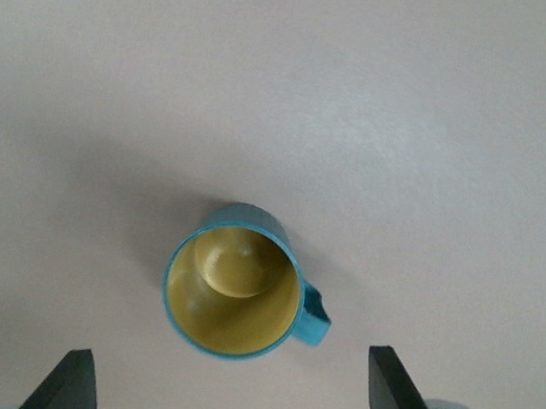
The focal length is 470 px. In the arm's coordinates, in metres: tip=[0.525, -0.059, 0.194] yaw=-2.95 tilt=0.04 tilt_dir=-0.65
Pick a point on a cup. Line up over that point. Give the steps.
Cup: at (239, 297)
Where the gripper would land: (253, 244)
Gap right in the image ≈ -0.011 m
Gap up in the image ≈ -0.041 m
Image right, in the arm's axes = (cos(yaw), sin(yaw)) = (cos(-2.95), sin(-2.95)) = (-0.982, -0.190)
Image up, in the arm's axes = (-sin(yaw), cos(yaw)) = (0.190, -0.982)
Move = gap right * image right + gap up * image up = -0.011 * (-0.982, -0.190) + (-0.041) * (0.190, -0.982) = (0.003, 0.042) m
New position = tip + move = (0.525, -0.059) + (0.003, 0.042) = (0.528, -0.017) m
Distance to move = sqrt(0.003^2 + 0.042^2) = 0.042 m
Lined up before the move (within 0.02 m)? 0.042 >= 0.02, so no
